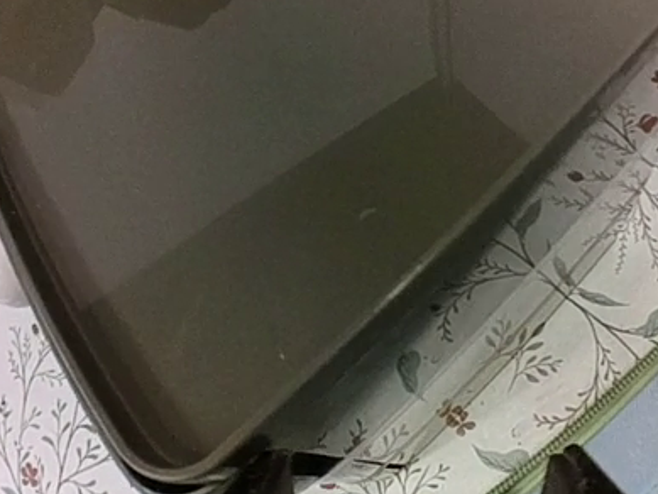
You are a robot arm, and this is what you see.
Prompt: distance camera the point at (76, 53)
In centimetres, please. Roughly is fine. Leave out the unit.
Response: 14

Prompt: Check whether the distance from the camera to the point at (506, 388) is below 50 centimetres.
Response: yes

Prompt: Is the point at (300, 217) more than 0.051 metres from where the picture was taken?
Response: yes

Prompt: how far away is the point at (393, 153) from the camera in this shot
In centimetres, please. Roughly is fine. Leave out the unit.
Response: 10

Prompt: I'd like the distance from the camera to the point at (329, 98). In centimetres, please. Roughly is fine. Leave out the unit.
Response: 11

